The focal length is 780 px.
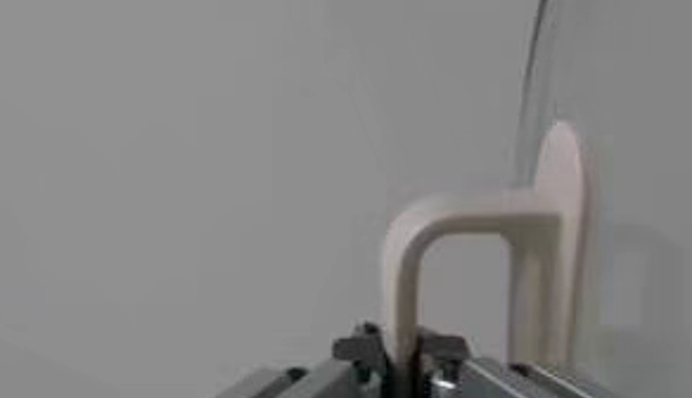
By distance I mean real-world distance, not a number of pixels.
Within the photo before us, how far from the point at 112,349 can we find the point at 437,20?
380 millimetres

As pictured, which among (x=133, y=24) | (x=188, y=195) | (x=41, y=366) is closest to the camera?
(x=133, y=24)

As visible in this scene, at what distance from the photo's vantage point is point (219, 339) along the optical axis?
645 millimetres

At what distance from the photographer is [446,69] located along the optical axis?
21.74 inches

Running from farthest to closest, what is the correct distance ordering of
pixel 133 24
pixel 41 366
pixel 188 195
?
pixel 41 366 → pixel 188 195 → pixel 133 24

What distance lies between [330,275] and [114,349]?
197 millimetres

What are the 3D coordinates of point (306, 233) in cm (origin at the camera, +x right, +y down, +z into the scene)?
(-3.0, 2.6, 60.6)

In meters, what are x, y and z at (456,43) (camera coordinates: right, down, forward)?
(0.078, -0.110, 0.545)

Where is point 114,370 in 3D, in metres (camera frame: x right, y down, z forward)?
(-0.195, 0.144, 0.666)

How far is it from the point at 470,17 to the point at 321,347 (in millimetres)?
288

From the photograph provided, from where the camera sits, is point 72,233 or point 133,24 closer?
point 133,24

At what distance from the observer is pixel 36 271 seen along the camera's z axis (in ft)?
2.12

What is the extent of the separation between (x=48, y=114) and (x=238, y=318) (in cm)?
21.8

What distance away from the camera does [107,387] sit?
2.207 ft

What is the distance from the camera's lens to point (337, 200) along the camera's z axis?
0.59 meters

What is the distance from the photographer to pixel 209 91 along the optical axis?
0.58 metres

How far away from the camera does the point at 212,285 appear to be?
63.0 cm

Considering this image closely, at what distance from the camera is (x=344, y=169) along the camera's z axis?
23.04 inches

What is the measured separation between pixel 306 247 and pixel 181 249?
10.1cm

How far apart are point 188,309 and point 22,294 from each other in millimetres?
142

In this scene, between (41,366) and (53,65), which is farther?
(41,366)

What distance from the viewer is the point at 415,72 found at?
55.5 centimetres
